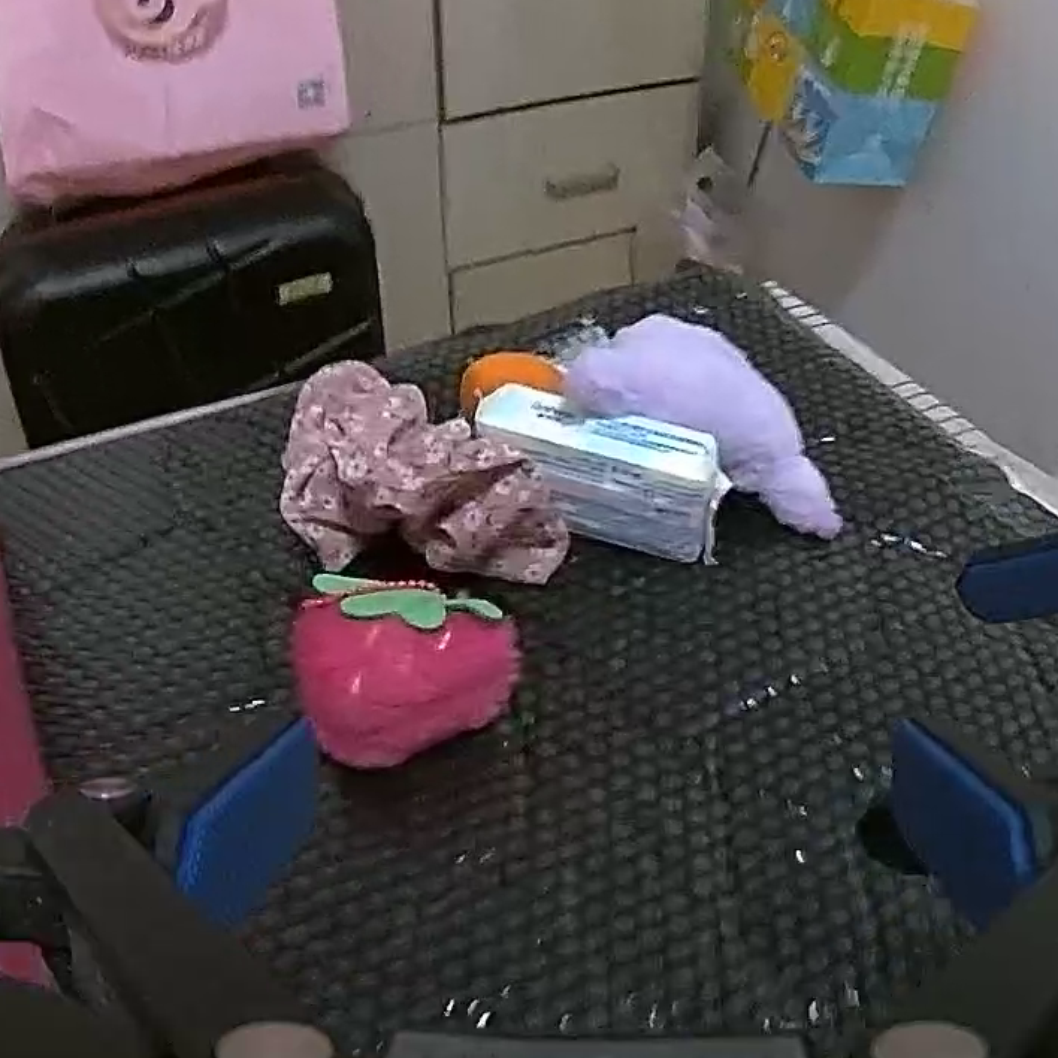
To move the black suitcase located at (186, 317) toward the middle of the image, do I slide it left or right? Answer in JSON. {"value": "right"}
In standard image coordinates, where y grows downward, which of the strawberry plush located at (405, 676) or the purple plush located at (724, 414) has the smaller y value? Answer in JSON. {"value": "the purple plush"}
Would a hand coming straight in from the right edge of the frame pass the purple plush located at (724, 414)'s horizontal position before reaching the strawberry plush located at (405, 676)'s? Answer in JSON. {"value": "yes"}
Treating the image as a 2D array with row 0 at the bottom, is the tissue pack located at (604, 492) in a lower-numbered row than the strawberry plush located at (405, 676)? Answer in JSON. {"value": "no"}
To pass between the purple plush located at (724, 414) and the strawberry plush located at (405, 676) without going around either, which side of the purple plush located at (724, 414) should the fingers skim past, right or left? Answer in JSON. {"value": "left"}
